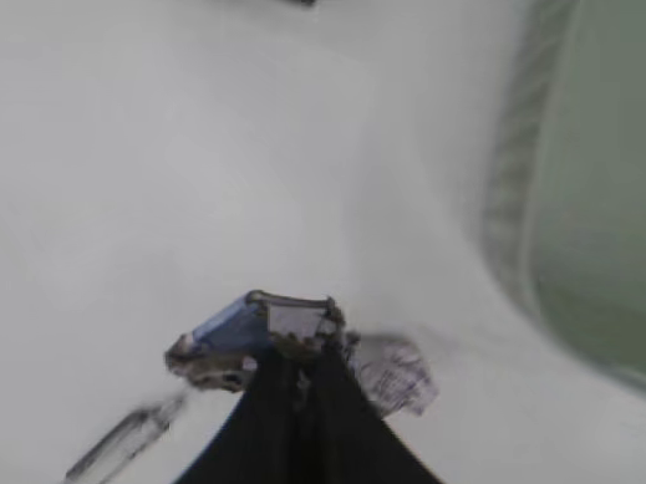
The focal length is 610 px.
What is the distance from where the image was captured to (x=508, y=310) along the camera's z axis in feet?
0.870

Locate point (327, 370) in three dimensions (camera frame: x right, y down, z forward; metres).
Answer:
(0.001, 0.022, 0.106)

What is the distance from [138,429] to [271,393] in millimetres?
188

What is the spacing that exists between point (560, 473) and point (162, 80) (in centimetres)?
24.0

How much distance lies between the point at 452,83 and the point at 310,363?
0.180 meters

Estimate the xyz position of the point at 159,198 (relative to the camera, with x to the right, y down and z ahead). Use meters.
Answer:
(-0.070, -0.019, 0.261)

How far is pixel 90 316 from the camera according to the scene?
0.871 ft

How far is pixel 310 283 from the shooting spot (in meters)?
0.264

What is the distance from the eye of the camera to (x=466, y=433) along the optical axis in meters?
0.270

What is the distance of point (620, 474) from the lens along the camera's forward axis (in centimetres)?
27.1

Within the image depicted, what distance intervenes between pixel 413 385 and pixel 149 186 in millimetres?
139

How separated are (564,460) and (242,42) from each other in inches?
8.90

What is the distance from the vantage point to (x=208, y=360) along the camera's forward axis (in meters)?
0.123

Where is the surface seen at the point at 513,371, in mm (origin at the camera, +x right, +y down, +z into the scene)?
(82, 56, 268)

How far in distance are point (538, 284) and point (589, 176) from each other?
5.0 centimetres

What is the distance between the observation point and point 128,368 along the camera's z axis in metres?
0.267

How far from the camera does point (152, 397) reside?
0.880ft

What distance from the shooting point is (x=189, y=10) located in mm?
253
